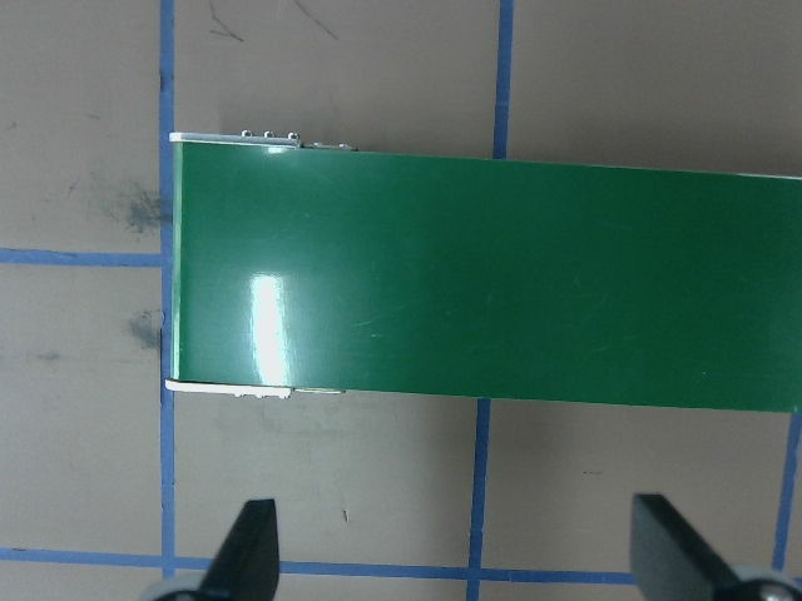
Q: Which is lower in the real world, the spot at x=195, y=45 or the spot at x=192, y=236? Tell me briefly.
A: The spot at x=195, y=45 is lower.
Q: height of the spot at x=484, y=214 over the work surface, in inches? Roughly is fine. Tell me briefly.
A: Its height is 3 inches.
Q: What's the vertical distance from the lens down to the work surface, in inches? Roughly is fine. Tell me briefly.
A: It's 17 inches up.
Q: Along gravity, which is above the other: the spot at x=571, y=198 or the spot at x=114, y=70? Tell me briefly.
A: It's the spot at x=571, y=198.
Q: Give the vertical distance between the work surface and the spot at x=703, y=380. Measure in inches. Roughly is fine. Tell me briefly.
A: It's 3 inches up.
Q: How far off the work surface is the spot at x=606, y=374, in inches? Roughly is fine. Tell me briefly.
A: It's 3 inches up.
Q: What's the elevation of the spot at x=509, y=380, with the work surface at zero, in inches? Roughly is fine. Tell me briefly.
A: It's 3 inches up.
